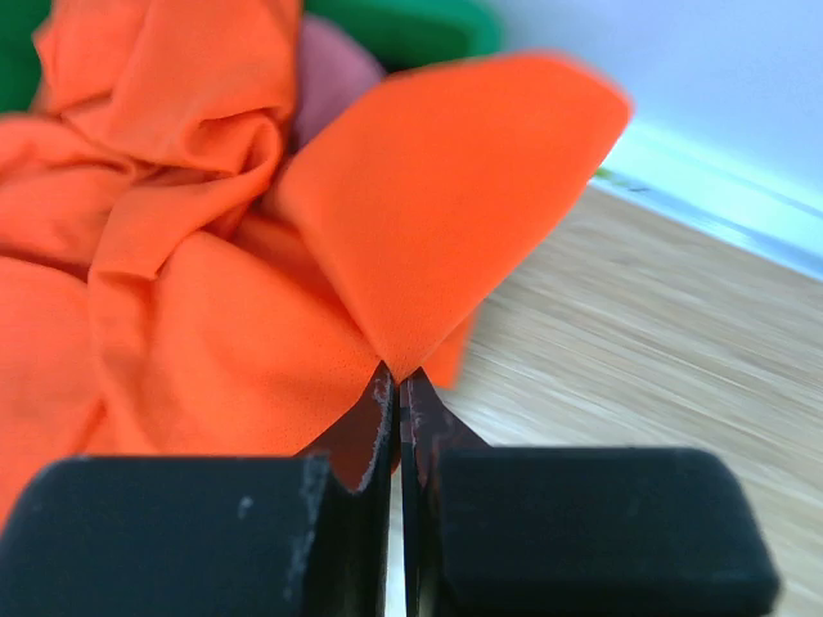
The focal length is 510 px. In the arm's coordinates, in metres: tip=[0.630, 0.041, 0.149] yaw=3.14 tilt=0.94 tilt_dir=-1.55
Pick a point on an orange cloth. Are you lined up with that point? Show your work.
Orange cloth: pixel (184, 314)
Going straight down, the gripper lands at: (412, 359)
Error right in the image ≈ -0.097 m
Error up in the image ≈ 0.021 m
Image right, in the arm's axes = (cos(yaw), sin(yaw)) = (cos(3.14), sin(3.14)) = (-1.000, 0.002)
Image up, in the arm's axes = (-sin(yaw), cos(yaw)) = (-0.002, -1.000)
Move = error right · image right + error up · image up = -0.097 · (-1.000, 0.002) + 0.021 · (-0.002, -1.000) = (0.097, -0.021) m
Target = tip + move = (0.630, 0.041) + (0.097, -0.021) = (0.727, 0.020) m
Length of the move = √(0.097² + (-0.021)²) = 0.099 m
Lined up (within 0.02 m)? 0.099 ≥ 0.02, so no
